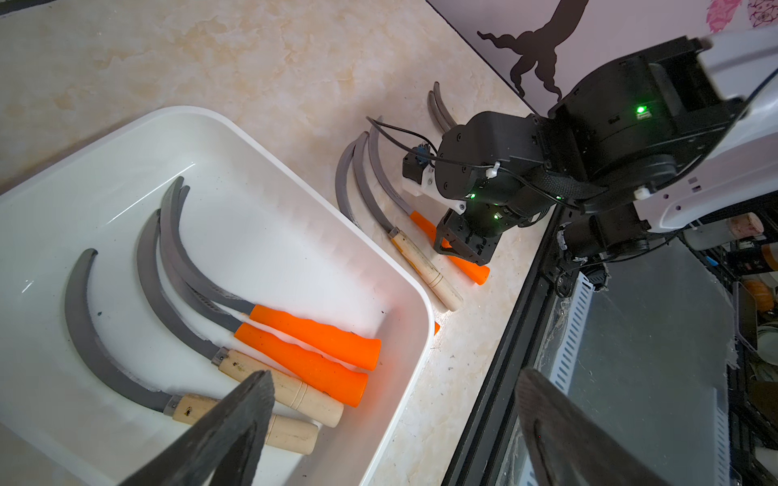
- the orange-handled sickle near (358, 350) lateral displacement from the fingertips: 3.7 centimeters to the left.
- L/R offset from the fingertips to the orange handle near (344, 383): 4.9 centimeters to the left.
- the white tray near (271, 241) horizontal offset from tool tip: 14.2 centimeters to the left.
- forward gripper travel left to the white tray near (271, 241): 22.1 centimeters.
